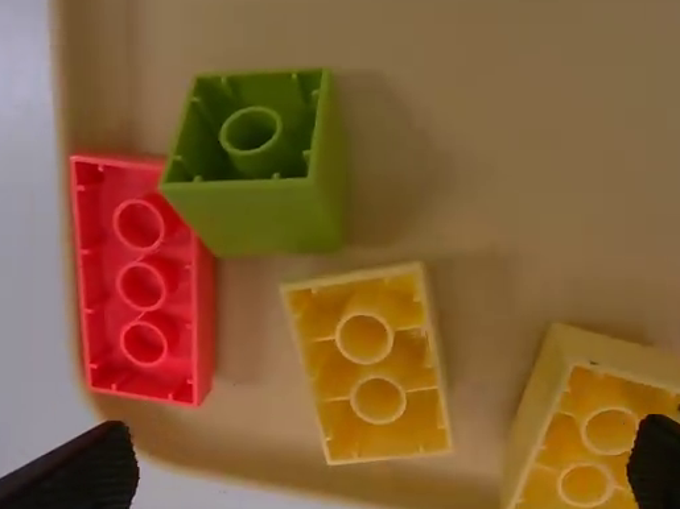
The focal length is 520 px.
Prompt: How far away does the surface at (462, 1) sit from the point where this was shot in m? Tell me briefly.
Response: The depth is 0.116 meters.

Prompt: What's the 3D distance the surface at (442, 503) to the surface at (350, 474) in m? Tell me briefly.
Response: They're about 0.029 meters apart.

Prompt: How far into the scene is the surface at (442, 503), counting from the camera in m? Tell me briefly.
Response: Close to 0.150 meters.

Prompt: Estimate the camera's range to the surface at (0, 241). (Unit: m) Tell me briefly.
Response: 0.156 meters, roughly.

